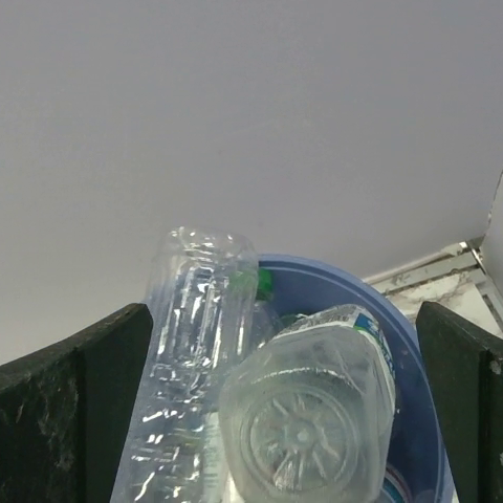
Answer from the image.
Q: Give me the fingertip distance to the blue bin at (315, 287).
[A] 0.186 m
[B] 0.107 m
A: [A] 0.186 m
